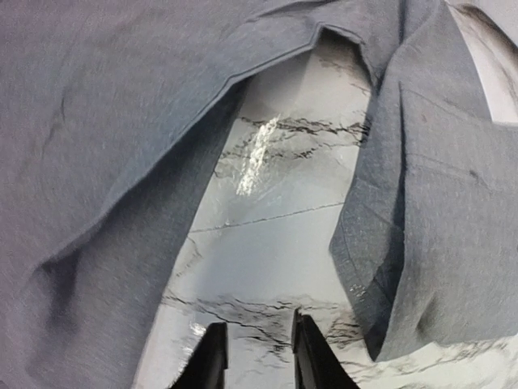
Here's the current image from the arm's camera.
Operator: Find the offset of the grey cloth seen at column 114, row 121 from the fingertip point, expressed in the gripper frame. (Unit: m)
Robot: left 0.079 / up 0.062 / forward 0.085
